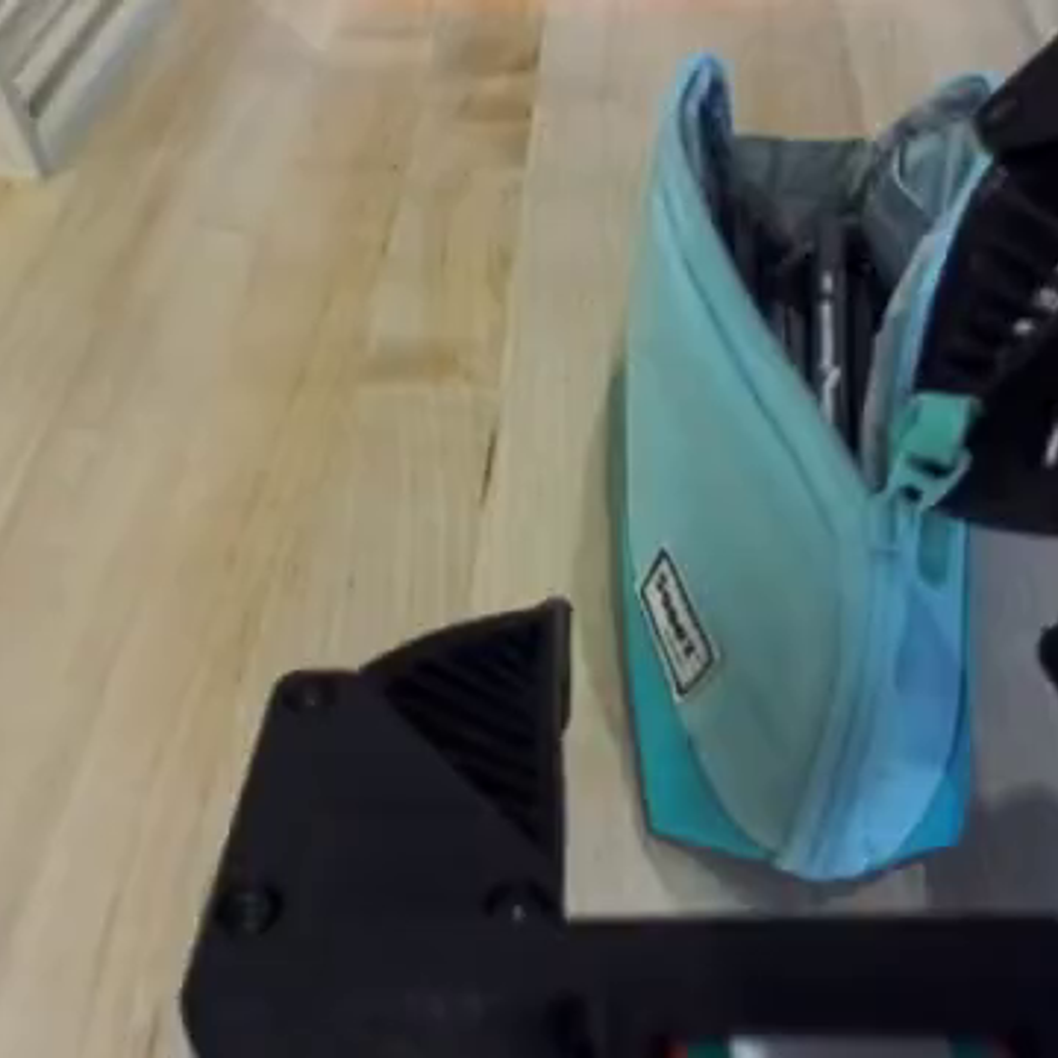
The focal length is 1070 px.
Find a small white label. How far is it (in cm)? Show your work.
Pixel: (689, 650)
Edges: (653, 563), (699, 681)
Size in pixels = √((699 − 653)² + (681 − 563)²) = 127 px
Physical size ≈ 3.1 cm
Depth = focal length × physical size ÷ size in pixels = 1070 × 3.1 ÷ 127 = 26.1 cm
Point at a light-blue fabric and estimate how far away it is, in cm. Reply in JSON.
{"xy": [818, 724], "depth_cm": 20.9}
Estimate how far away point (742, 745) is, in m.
0.230
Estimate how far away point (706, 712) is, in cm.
24.0
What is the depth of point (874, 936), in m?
0.097
